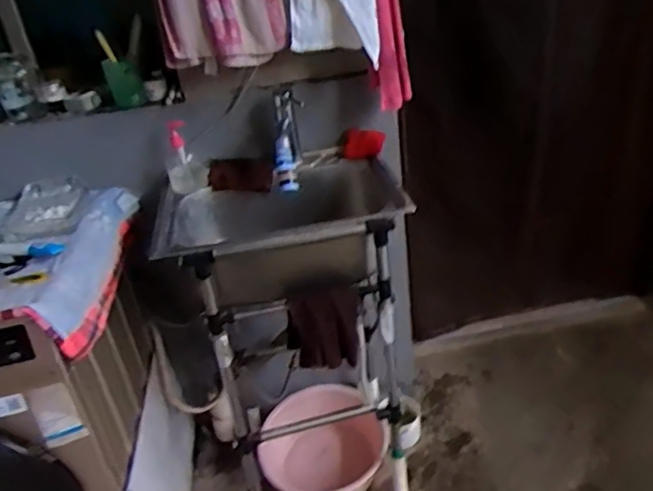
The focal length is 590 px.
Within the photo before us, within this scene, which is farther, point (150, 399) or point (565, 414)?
point (565, 414)

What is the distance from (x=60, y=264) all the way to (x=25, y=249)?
108 millimetres

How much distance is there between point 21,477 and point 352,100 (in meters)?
1.148

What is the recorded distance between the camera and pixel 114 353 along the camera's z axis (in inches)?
51.99

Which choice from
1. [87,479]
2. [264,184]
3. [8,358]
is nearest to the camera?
[8,358]

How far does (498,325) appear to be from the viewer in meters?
2.258

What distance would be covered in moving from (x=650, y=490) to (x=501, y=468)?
1.311 feet

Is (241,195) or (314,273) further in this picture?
(241,195)

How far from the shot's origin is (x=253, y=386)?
1.841m

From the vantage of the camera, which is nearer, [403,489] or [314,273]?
[314,273]

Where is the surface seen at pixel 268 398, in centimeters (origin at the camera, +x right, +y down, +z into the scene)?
(-18.5, 48.9, 187.2)

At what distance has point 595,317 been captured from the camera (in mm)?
2236

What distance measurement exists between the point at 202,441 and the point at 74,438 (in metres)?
0.980

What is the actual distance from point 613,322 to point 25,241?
78.10 inches

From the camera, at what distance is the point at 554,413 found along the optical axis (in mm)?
1859

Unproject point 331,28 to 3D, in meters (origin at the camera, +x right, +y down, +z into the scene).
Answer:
(0.012, -0.507, 1.393)

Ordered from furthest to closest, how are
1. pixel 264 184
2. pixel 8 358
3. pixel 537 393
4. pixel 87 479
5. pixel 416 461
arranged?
pixel 537 393
pixel 416 461
pixel 264 184
pixel 87 479
pixel 8 358

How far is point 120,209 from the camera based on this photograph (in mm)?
1587

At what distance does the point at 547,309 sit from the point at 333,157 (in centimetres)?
122.6

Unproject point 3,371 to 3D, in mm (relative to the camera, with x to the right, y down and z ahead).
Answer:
(-576, 226, 1061)

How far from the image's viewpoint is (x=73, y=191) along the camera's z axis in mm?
1536

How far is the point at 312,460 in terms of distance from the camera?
175.5cm

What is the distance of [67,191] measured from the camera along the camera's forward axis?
1.533 m
